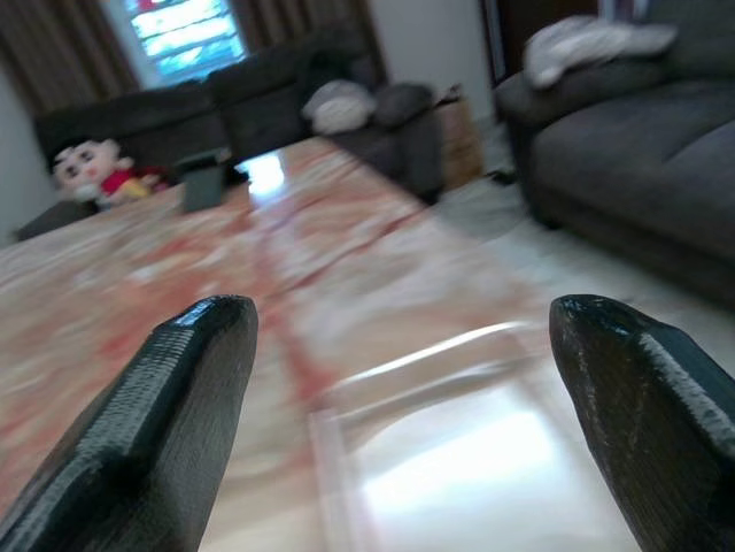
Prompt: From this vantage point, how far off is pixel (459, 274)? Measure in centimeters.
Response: 31.9cm

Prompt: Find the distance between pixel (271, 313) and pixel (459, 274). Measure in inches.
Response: 5.4in

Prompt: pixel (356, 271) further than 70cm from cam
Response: No

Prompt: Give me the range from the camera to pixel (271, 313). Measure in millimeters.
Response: 341mm

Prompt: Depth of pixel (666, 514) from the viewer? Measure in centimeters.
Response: 6.5cm

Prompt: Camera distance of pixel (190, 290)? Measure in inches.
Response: 16.4in

